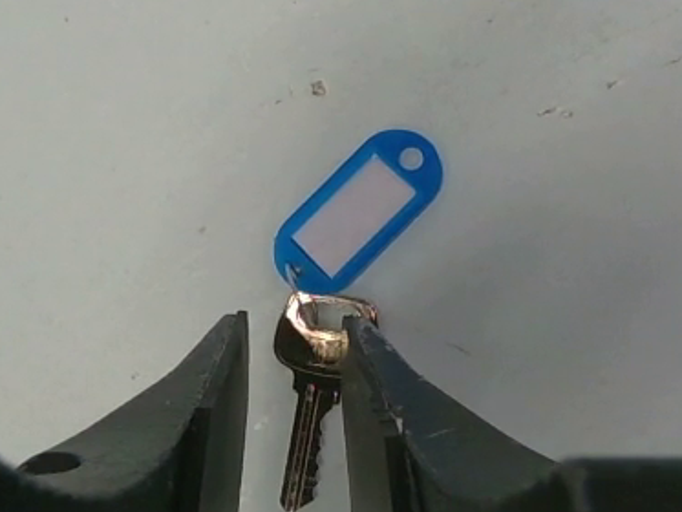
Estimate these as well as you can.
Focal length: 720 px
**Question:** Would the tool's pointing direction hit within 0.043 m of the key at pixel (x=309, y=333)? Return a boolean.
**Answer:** True

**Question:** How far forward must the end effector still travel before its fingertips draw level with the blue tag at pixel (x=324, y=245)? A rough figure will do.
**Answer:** 0.03 m.

